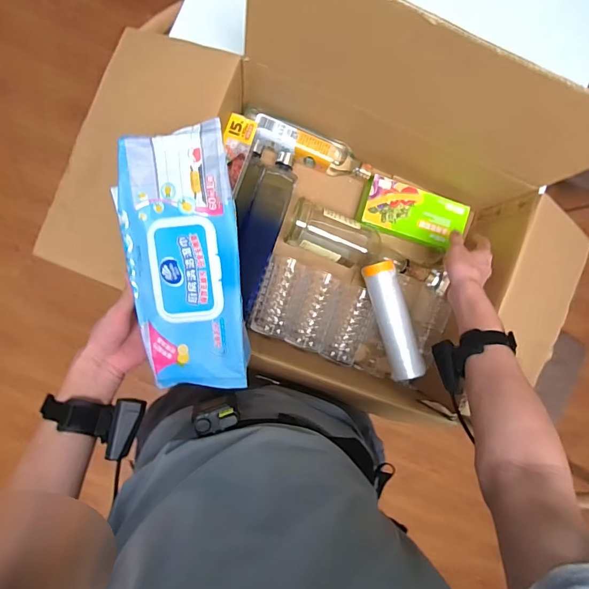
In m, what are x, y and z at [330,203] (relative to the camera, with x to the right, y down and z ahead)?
(0.070, -0.179, 0.794)

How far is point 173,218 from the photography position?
17.82 inches

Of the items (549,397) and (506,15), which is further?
(549,397)

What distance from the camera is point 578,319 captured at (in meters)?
2.029

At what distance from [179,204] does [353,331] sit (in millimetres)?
393

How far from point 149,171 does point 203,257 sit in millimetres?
112

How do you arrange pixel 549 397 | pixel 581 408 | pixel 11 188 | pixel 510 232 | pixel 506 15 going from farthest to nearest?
pixel 581 408
pixel 11 188
pixel 549 397
pixel 506 15
pixel 510 232

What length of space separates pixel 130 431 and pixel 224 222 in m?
0.277

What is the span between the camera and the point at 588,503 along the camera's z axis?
40.78 inches

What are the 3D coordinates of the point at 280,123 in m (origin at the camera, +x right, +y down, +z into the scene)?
(-0.023, -0.294, 0.693)

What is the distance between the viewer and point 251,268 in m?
0.711

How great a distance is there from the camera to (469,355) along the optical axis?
514 mm

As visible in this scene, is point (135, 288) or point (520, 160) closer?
point (135, 288)

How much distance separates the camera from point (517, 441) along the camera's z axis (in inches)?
16.05

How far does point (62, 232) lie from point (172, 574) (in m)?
0.498

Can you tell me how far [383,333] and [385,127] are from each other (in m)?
0.355

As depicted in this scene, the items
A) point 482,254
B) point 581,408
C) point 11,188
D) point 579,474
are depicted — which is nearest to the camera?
point 482,254

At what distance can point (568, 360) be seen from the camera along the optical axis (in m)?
1.234

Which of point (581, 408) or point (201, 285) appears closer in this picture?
point (201, 285)

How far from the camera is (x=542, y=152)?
0.573m

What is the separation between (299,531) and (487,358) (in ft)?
0.974

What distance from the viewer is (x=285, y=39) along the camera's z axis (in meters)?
0.535

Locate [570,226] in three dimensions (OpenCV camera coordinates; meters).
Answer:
(0.470, -0.116, 0.686)
